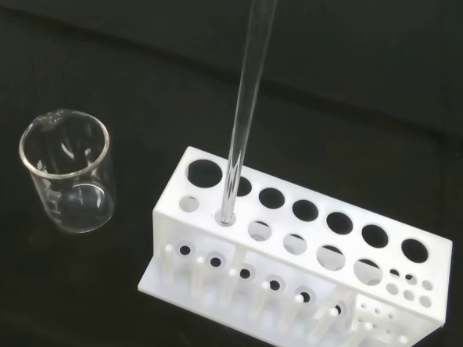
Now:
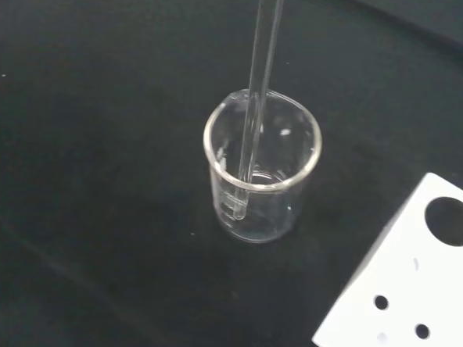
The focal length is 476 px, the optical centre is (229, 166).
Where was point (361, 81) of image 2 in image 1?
[153, 101]
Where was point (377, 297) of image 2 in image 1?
[182, 247]
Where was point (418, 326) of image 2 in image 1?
[212, 259]
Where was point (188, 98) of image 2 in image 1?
[12, 134]
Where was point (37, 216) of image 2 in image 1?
out of view
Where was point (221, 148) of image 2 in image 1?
[40, 160]
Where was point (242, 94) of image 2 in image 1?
[47, 117]
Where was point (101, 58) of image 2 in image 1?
out of view
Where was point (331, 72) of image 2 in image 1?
[129, 97]
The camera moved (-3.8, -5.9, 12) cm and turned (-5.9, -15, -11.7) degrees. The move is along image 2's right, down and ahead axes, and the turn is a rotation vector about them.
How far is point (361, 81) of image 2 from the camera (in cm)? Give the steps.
Same point in image 1: (153, 101)
Lens distortion: small
Without the rotation = (153, 101) rotated by (5.9, 15, 11.7) degrees = (298, 49)
Disparity in x = 298 - 361 = -63 px
Pixels from centre = 298 - 229 = 69 px
Depth = (focal length × move right - pixels from centre × move ahead) / disparity = (476 × (-3.8) - 69 × 12) / (-63) = (-1808.8 - 828) / (-63) = -2636.8 / (-63) = 41.9 cm
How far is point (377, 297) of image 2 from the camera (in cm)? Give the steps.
Same point in image 1: (182, 247)
Lens distortion: small
Without the rotation = (182, 247) rotated by (5.9, 15, 11.7) degrees = (296, 199)
Disparity in y = 199 - 297 = -98 px
Pixels from centre = 199 - 166 = 33 px
Depth = (focal length × move down - pixels from centre × move ahead) / disparity = (476 × (-5.9) - 33 × 12) / (-98) = (-2808.4 - 396) / (-98) = -3204.4 / (-98) = 32.7 cm
